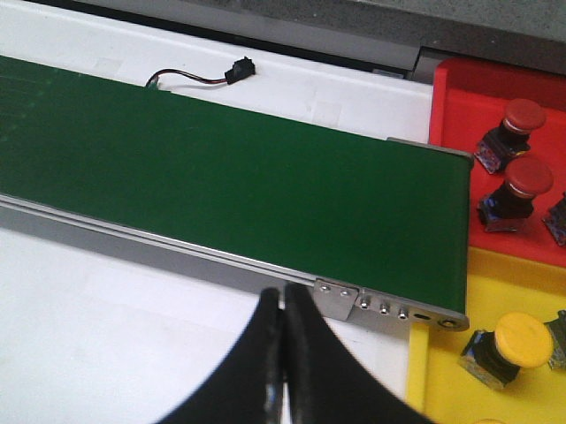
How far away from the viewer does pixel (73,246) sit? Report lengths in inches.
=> 16.2 in
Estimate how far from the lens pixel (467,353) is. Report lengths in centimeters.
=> 34.2 cm
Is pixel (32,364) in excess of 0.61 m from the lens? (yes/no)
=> No
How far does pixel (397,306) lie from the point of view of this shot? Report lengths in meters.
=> 0.320 m
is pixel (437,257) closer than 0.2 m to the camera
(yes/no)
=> No
